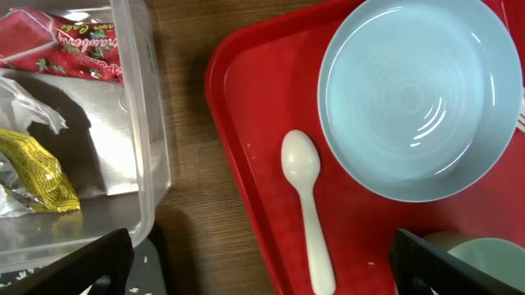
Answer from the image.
The arm's lateral step to align the jaws with the white napkin at <20, 107> is 17.6 centimetres left.
The forward distance from the fingertips along the approach axis to the yellow wrapper at <37, 173> is 9.5 centimetres.
I need to move sideways to line up with the pale blue plate at <418, 98>, and the move is 14.5 centimetres right.
The left/right displacement of the yellow wrapper at <37, 173> relative to the tool tip is 16.6 centimetres left.
The distance separating the white spoon at <303, 188> from the fingertips is 14.9 centimetres.
The distance between the lens and the pale blue plate at <418, 98> is 24.6 centimetres.
The up/down move of the end effector in its own frame that lines it up with the pale blue plate at <418, 98> is 0.5 centimetres up.
In this image, the red wrapper at <66, 44> sits on the gripper's left.
